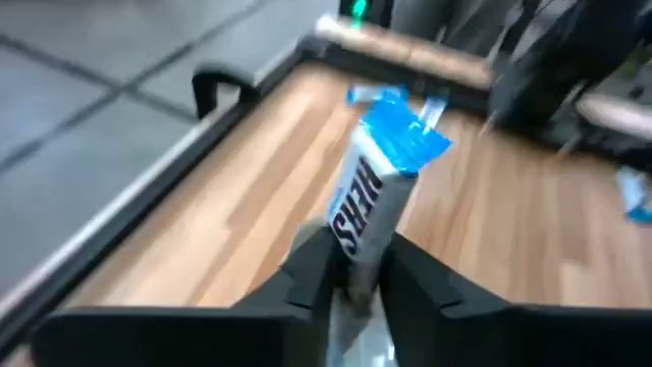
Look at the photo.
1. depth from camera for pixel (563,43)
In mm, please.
378 mm
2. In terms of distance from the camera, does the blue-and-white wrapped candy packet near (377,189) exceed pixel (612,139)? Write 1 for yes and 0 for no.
0
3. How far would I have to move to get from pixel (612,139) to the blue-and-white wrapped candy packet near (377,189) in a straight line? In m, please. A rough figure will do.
0.55 m
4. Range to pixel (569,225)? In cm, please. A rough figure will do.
38 cm
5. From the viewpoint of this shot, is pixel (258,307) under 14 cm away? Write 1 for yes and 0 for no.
1
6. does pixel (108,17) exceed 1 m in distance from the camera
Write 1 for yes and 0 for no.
1
